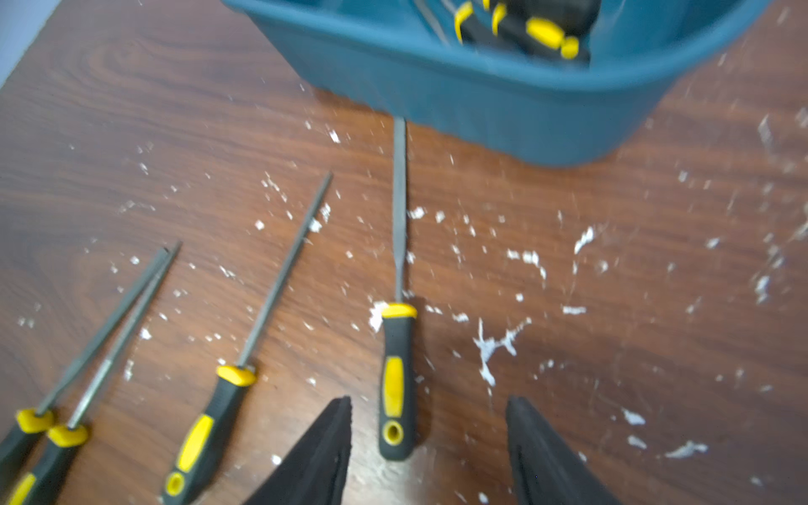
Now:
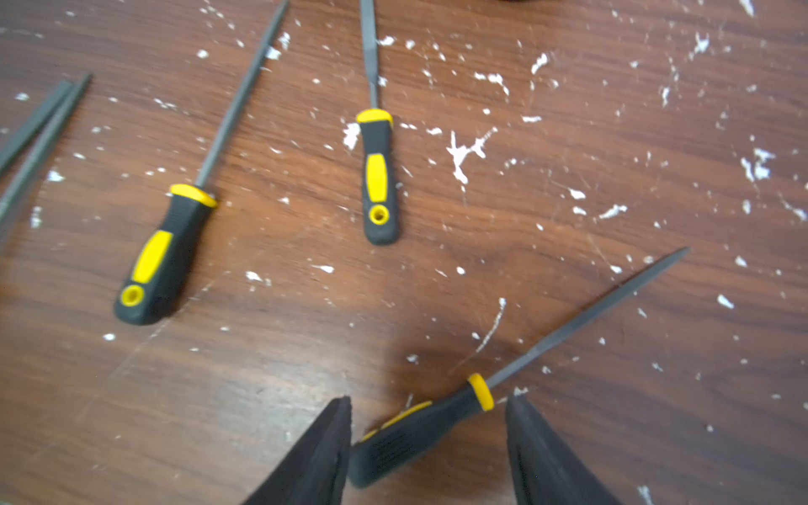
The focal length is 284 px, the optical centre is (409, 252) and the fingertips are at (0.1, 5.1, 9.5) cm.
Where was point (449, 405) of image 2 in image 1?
out of view
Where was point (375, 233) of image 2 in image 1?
[388, 450]
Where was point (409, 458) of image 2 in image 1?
out of view
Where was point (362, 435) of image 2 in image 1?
out of view
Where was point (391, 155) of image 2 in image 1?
[412, 350]
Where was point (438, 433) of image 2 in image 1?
out of view
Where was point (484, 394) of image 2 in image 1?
out of view
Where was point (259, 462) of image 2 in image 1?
out of view
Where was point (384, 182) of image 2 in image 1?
[400, 393]
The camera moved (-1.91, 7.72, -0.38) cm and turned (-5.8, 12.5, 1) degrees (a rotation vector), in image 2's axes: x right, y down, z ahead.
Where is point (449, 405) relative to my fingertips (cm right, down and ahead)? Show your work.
Match in image 1: out of view, so can't triangulate
Depth ≈ 11.8 cm
Right of the camera ≈ 1.6 cm
Down from the camera ≈ 5.9 cm
Offset = (right, down, depth) - fingertips = (1.6, 5.9, 11.8) - (0.1, 5.1, 9.5) = (1.5, 0.8, 2.3) cm
If I closed now, would that point be between the fingertips? no
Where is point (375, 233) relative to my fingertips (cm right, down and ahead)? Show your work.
Match in image 1: (388, 450)
Lens distortion: small
With the camera's turn undone = (388, 450) rotated by (5.8, -12.5, -1) degrees = (330, 417)
Disparity in y = 417 - 233 = 184 px
Pixels from centre = 417 - 252 = 165 px
Depth = (focal length * move down - pixels from centre * move ahead) / disparity = (284 * 7.72 - 165 * (-0.38)) / 184 = (2192.48 - (-62.7)) / 184 = 2255.18 / 184 = 12.3 cm
Right of the camera = (x - centre x) * depth / focal length = (375 - 409) * 12.3 / 284 = -1.5 cm
Down from the camera = (y - centre y) * depth / focal length = (233 - 252) * 12.3 / 284 = -0.8 cm
Offset = (right, down, depth) - fingertips = (-1.5, -0.8, 12.3) - (0.1, 5.1, 9.5) = (-1.6, -5.9, 2.8) cm
If I closed now, would that point be between the fingertips? no
